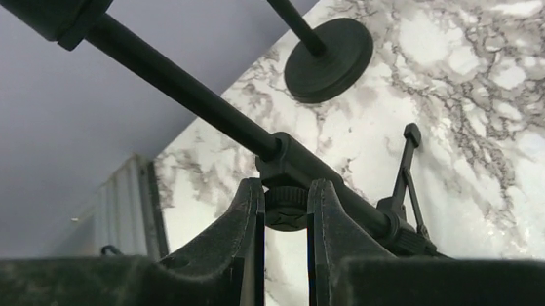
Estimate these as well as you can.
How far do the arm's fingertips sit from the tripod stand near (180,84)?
That's about 2.3 inches.
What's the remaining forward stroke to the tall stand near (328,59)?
9.7 inches ahead.
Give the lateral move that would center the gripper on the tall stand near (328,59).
Around 1.1 inches right.
